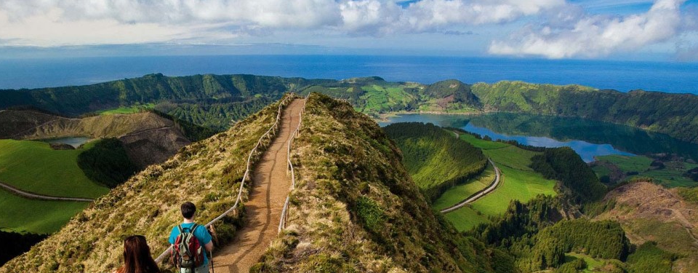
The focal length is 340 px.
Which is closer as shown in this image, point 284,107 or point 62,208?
point 284,107

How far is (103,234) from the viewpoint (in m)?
22.3

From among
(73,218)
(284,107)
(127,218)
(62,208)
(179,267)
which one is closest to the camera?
(179,267)

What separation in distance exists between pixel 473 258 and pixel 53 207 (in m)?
91.0

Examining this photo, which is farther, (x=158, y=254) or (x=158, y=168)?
(x=158, y=168)

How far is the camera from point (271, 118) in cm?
4258

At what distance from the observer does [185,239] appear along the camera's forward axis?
344 inches

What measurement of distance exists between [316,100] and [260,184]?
28.6m

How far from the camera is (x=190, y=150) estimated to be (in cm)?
3844

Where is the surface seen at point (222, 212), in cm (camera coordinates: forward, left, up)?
(1684, 644, -388)

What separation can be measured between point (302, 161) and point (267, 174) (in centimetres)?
258

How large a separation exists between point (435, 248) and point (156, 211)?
59.0 feet

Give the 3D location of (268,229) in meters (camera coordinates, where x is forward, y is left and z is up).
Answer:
(15.99, 3.85, -4.45)

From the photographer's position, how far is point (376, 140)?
41793 mm

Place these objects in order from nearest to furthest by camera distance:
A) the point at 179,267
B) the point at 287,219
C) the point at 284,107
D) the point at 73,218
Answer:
the point at 179,267
the point at 287,219
the point at 73,218
the point at 284,107

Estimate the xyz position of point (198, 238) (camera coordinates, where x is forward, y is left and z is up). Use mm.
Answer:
(8883, 4064, -2742)

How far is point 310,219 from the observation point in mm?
16114

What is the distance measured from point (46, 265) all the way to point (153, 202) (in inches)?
297

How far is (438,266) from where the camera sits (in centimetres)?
1859

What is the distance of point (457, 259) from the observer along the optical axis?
24.8 meters

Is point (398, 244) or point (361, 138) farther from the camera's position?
point (361, 138)

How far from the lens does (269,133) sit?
34.3 meters

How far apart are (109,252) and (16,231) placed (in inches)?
2702
